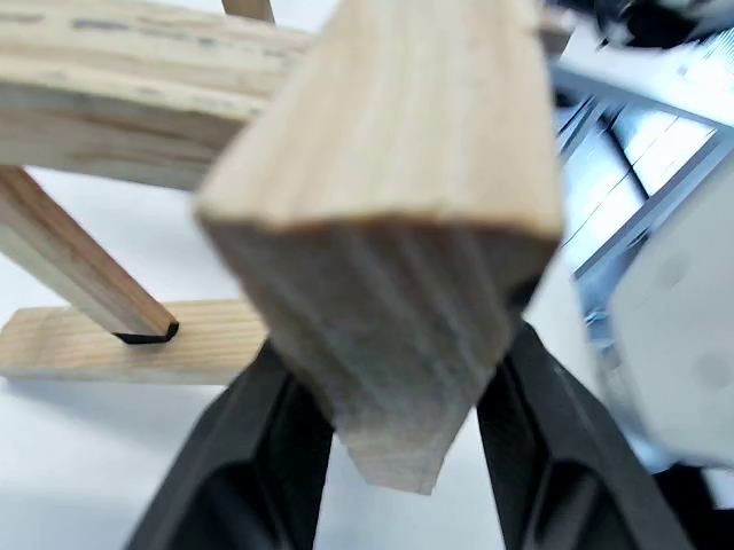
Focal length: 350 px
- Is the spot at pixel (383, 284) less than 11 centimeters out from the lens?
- yes
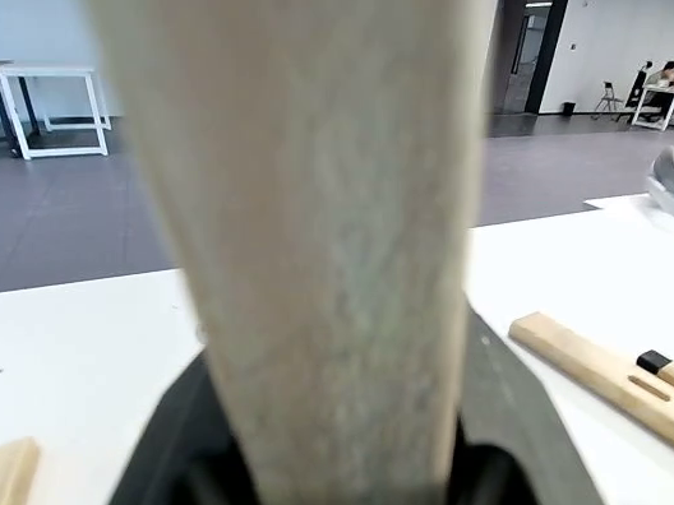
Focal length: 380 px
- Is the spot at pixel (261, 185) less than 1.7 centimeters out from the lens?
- no
